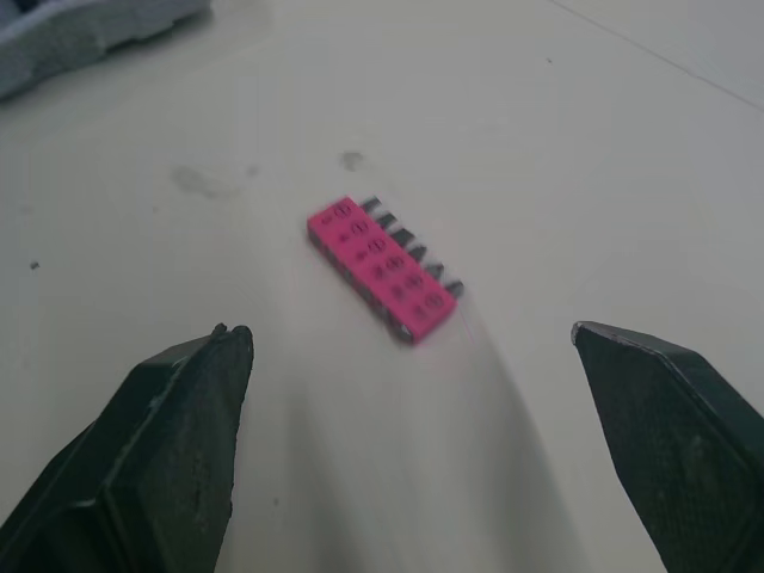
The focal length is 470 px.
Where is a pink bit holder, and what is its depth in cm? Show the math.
Pixel: (382, 270)
Endpoints: (320, 212), (438, 325)
Span in pixels = √((438 − 320)² + (325 − 212)²) = 163 px
Physical span ≈ 5.1 cm
Depth = focal length × physical span ÷ span in pixels = 470 × 5.1 ÷ 163 = 14.7 cm
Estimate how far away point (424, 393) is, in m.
0.129
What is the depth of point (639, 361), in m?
0.075
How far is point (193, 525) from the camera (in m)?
0.065
